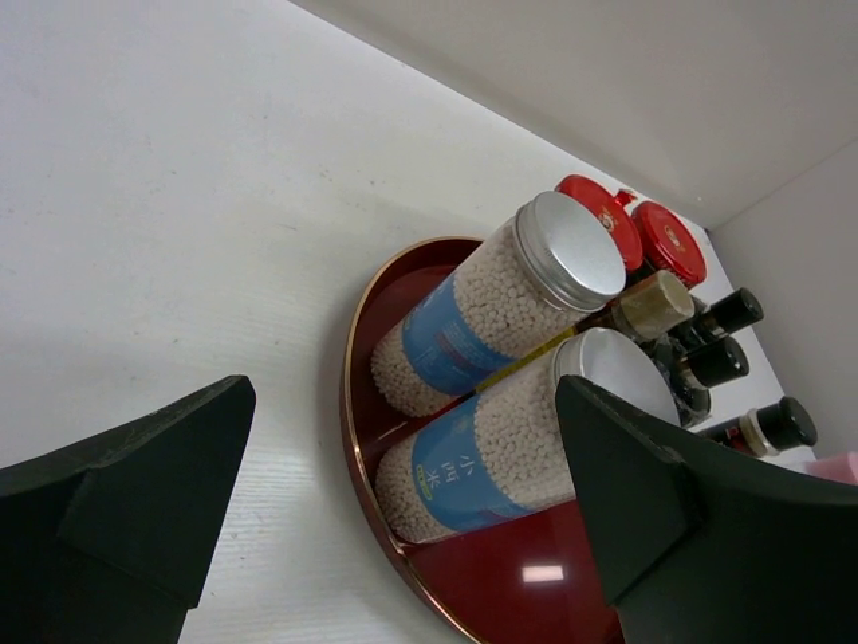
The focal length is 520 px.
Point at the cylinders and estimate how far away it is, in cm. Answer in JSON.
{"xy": [523, 289], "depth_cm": 23.0}
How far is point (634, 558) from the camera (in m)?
0.097
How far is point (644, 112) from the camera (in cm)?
67.1
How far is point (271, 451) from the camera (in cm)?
26.7
